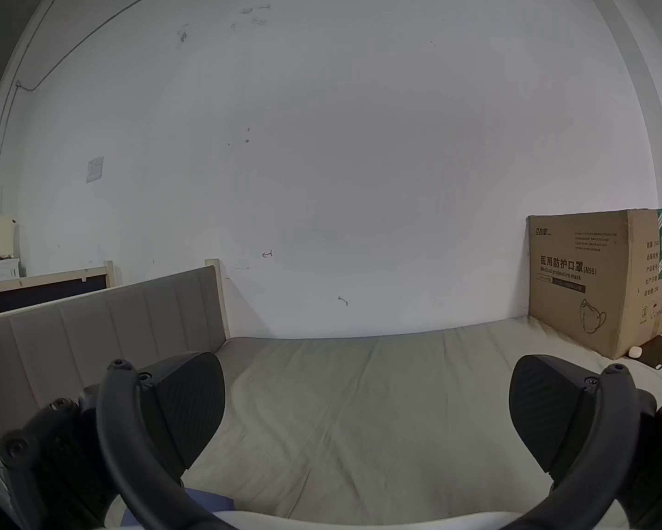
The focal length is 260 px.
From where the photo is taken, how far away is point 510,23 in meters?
0.826

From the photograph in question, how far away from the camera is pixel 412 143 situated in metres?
1.047

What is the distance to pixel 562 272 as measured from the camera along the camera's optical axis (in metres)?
0.791

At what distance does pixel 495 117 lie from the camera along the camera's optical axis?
96.3 cm

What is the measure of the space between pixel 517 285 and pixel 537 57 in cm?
134.3

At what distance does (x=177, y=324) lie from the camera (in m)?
0.860

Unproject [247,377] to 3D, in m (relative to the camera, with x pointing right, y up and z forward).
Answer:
(-0.296, -0.394, 0.851)

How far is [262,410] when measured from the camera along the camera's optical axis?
66.0cm

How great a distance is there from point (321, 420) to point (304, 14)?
183.6 centimetres

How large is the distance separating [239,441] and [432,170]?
47.38 inches

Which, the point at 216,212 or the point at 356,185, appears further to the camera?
the point at 216,212

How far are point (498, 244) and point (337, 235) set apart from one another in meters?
0.761

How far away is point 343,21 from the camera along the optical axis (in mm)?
991

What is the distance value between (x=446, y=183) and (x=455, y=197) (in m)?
0.074

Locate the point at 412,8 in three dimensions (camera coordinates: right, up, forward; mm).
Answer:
(406, 1419, 920)

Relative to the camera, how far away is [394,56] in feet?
3.248

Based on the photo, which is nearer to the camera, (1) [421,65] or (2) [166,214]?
(1) [421,65]

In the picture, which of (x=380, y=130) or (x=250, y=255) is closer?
(x=380, y=130)

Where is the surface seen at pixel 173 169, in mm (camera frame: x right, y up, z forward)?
(-876, 481, 1213)

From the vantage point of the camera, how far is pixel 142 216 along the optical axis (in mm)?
1272

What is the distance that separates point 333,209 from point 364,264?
276 mm
